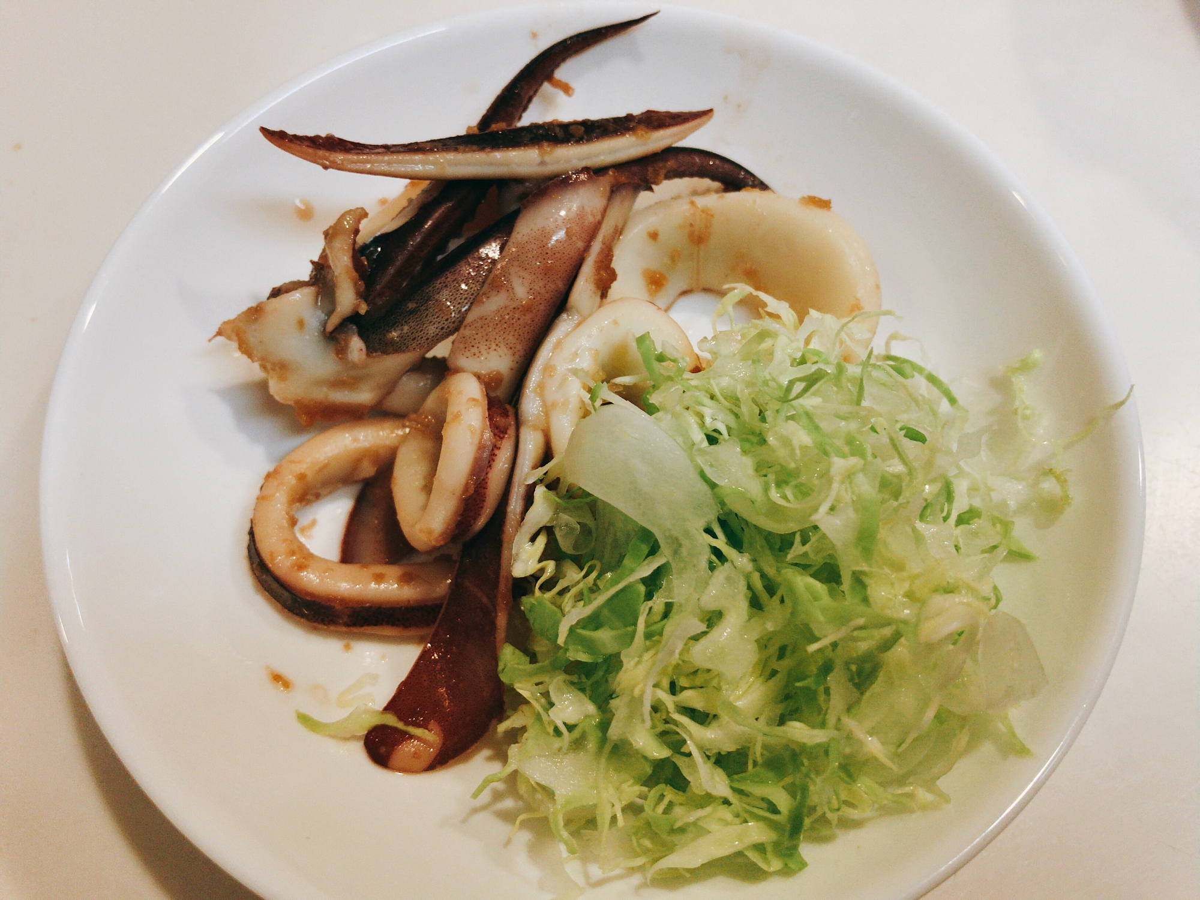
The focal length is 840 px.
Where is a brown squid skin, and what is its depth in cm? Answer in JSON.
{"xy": [500, 149], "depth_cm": 16.1}
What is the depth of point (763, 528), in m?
0.133
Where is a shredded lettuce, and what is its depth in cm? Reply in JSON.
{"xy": [767, 600], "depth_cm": 13.2}
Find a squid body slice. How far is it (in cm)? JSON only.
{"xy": [746, 251], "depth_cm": 18.4}
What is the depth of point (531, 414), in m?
0.153
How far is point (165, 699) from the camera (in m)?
0.135
